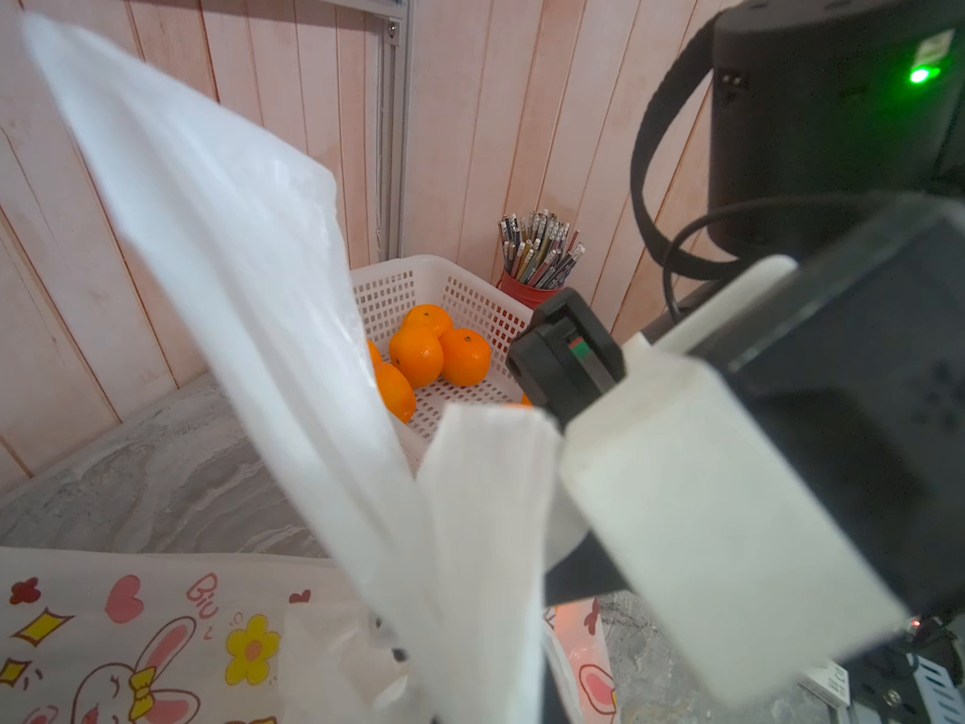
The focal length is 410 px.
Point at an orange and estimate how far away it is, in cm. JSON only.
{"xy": [465, 345], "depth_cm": 51.7}
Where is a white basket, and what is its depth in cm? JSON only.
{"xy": [397, 285], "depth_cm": 55.6}
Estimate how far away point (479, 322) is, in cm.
57.3
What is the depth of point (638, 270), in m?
0.648
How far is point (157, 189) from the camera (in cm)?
5.8
